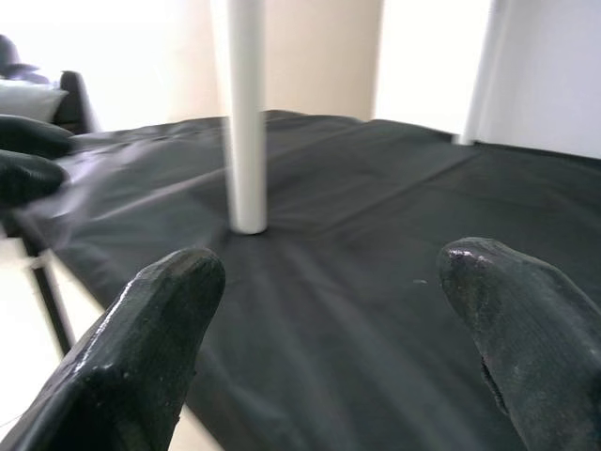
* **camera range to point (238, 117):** 31 cm
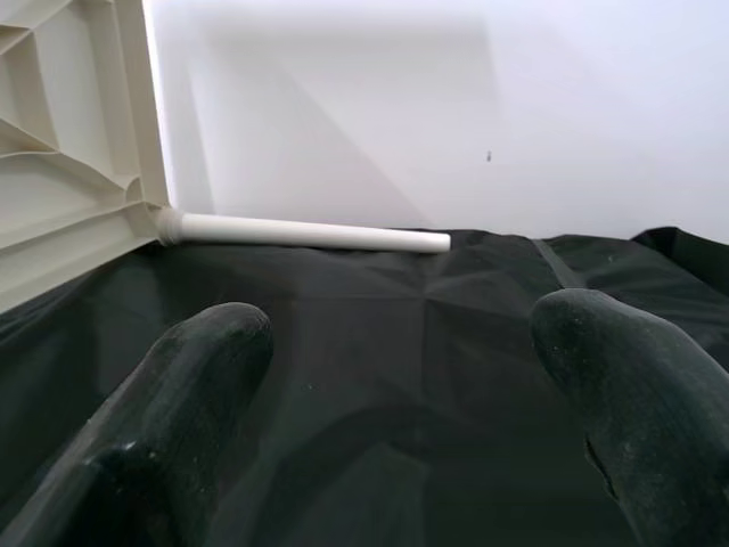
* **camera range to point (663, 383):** 7 cm
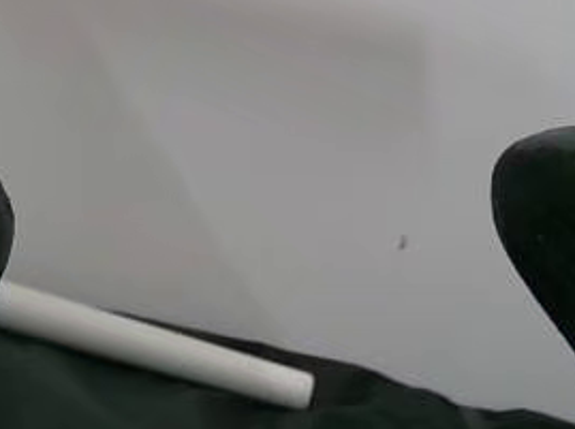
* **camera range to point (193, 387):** 57 cm
